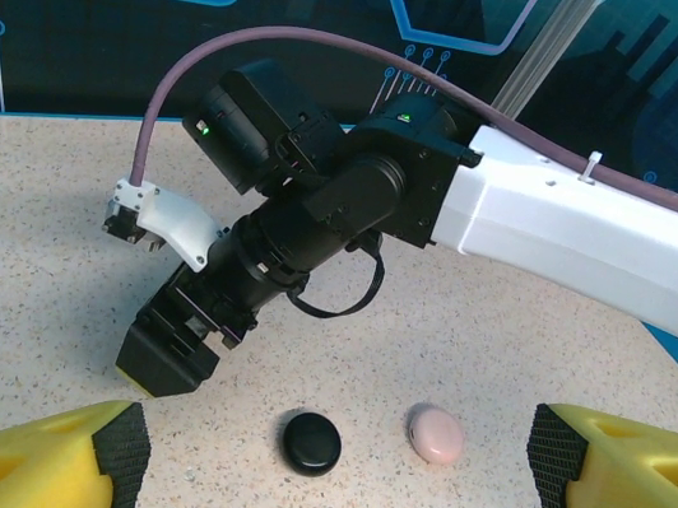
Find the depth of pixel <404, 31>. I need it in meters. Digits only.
0.704
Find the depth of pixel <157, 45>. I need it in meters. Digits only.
0.563
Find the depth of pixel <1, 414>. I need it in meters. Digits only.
0.335
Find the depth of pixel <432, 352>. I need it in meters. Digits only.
0.522
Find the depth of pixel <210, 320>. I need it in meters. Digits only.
0.321
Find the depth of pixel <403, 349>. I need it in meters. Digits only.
0.508
